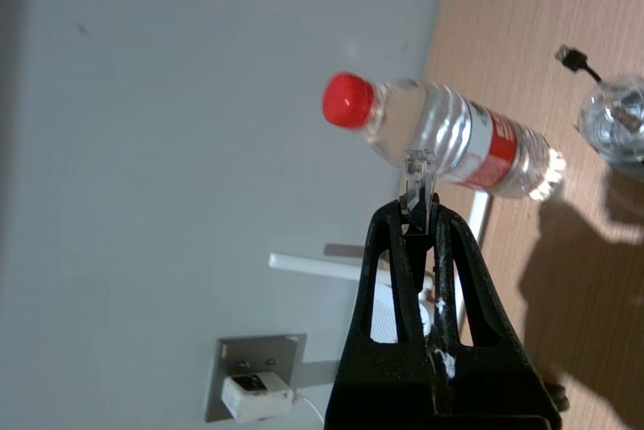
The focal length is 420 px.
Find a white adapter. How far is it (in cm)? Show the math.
Position in the image: (256, 395)
Edges: (223, 401), (293, 391)
Apparent span = sqrt((293 - 223)**2 + (401 - 391)**2) = 71 px
Physical span ~ 7.3 cm
Depth = focal length * physical span / apparent span = 420 * 7.3 / 71 = 43.2 cm
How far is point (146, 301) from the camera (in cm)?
38.6
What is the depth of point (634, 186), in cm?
32.2
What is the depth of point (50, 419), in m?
0.357
